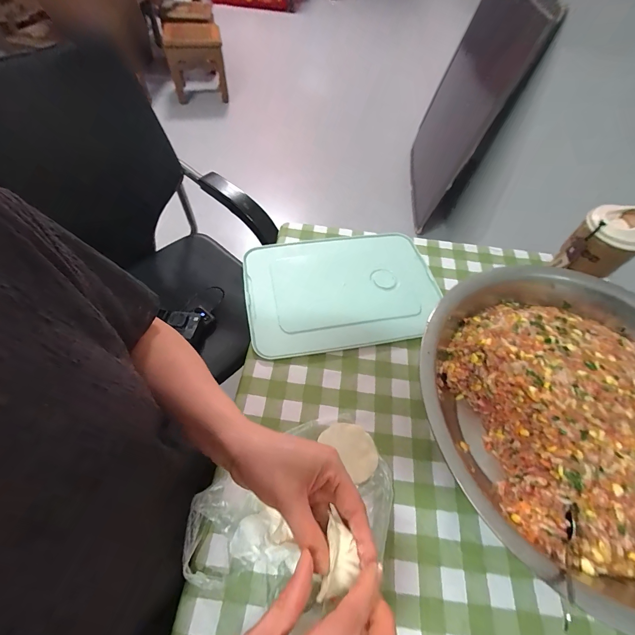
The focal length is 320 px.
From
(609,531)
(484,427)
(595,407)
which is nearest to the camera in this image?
(609,531)

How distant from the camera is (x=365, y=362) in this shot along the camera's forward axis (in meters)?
0.457

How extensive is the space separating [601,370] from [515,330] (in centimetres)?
10.5

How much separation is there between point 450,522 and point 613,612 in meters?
0.134

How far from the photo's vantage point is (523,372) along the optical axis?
0.383 m

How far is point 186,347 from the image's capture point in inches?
15.19

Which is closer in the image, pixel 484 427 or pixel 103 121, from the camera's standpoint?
pixel 484 427

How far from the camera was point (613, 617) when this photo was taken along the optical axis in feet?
0.800

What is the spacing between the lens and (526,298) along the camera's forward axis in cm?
48.8

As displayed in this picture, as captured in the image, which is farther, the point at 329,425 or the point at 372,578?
the point at 329,425

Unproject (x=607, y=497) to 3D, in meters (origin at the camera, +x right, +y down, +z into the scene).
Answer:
(0.286, 0.177, 0.318)

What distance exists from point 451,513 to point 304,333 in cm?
27.9

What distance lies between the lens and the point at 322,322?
0.485 meters

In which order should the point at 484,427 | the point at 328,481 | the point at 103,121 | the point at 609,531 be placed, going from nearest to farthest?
the point at 328,481 < the point at 609,531 < the point at 484,427 < the point at 103,121

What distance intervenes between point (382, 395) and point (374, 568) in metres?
0.221

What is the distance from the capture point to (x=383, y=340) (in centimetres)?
47.4

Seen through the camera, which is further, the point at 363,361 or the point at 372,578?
the point at 363,361

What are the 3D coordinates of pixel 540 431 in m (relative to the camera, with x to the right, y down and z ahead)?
(0.256, 0.131, 0.370)

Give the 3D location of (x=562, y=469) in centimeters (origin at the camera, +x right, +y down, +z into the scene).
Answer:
(25.5, 15.9, 33.6)

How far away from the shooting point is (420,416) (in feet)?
1.366

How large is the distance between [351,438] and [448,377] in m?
0.149

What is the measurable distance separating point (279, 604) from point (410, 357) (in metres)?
0.323

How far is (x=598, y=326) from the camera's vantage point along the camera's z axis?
1.430 feet
